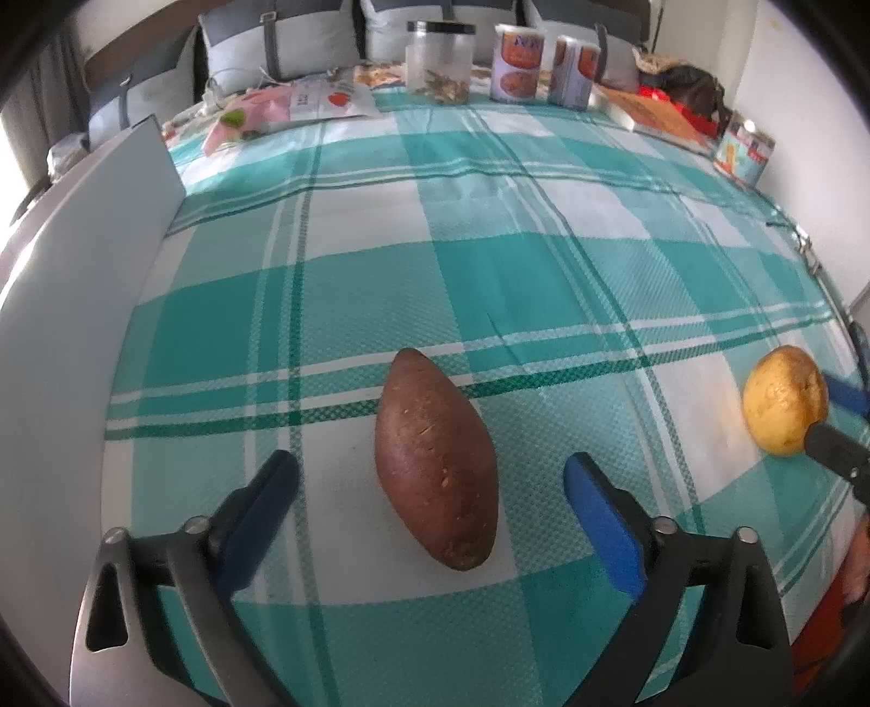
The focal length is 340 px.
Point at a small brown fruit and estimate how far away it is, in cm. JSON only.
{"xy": [433, 445], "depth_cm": 9.6}
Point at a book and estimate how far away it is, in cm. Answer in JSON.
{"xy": [639, 113], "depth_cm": 34.3}
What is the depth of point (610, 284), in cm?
17.6
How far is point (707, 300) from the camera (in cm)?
17.6
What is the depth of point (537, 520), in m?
0.115
